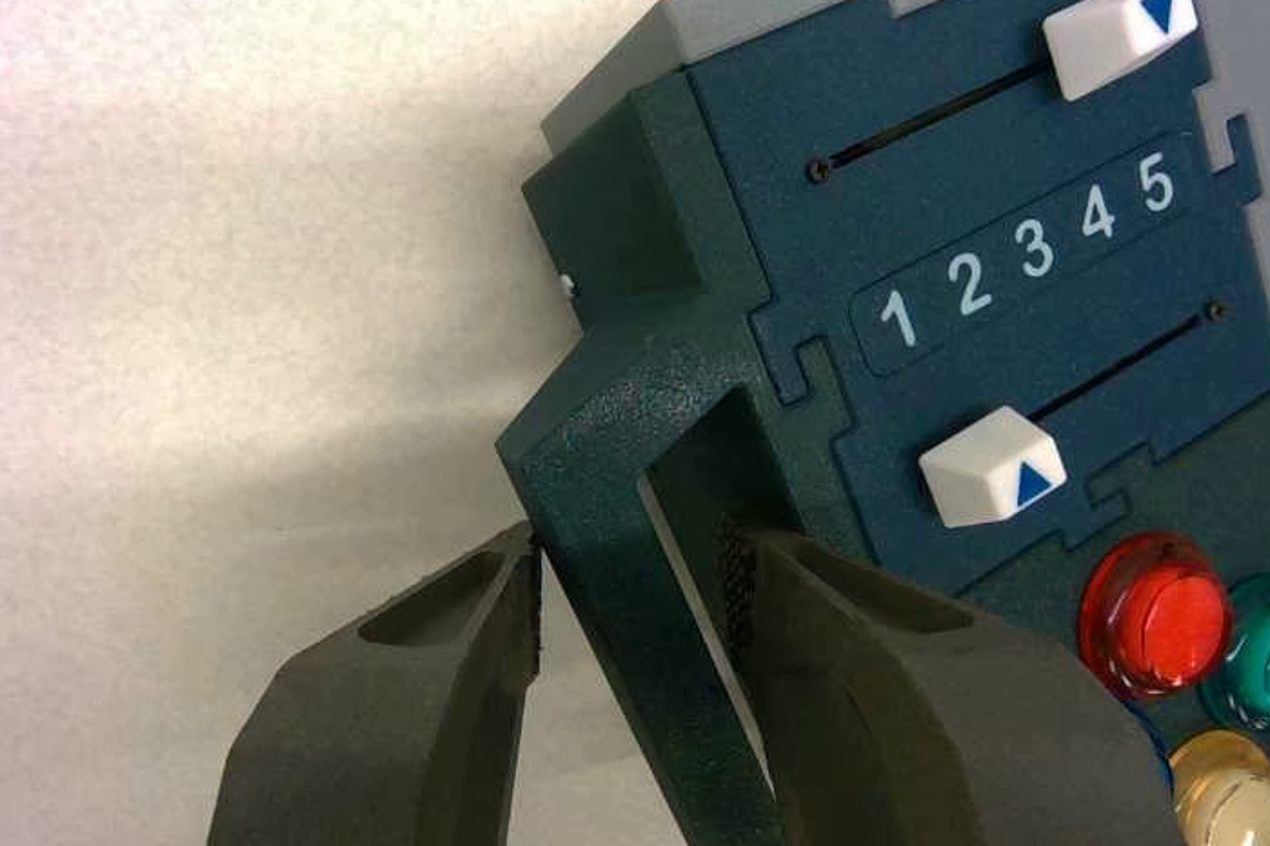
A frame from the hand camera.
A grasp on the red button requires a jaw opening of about 27 millimetres.
